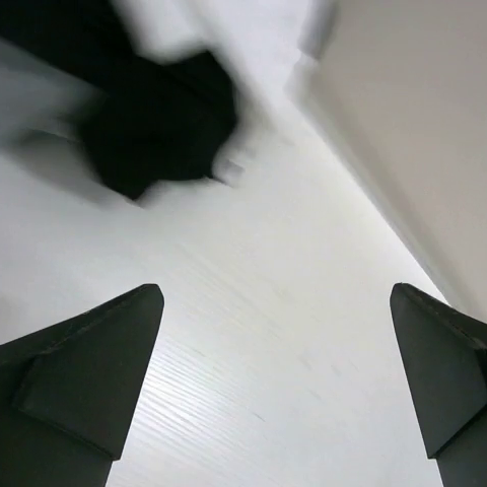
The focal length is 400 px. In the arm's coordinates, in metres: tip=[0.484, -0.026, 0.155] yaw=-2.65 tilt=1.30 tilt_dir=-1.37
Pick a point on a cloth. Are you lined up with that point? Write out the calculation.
Cloth: at (17, 90)
Where the gripper would land if lowered straight down: (117, 321)
Gap right in the image ≈ -0.079 m
Gap up in the image ≈ 0.102 m
Image right, in the arm's axes = (cos(yaw), sin(yaw)) = (cos(-2.65), sin(-2.65)) = (-0.882, -0.472)
Image up, in the arm's axes = (-sin(yaw), cos(yaw)) = (0.472, -0.882)
Move = gap right × image right + gap up × image up = -0.079 × (-0.882, -0.472) + 0.102 × (0.472, -0.882) = (0.118, -0.053) m
New position = tip + move = (0.484, -0.026) + (0.118, -0.053) = (0.602, -0.079) m
Length of the move = √(0.118² + (-0.053)²) = 0.129 m
Lined up (within 0.02 m)? 0.129 ≥ 0.02, so no
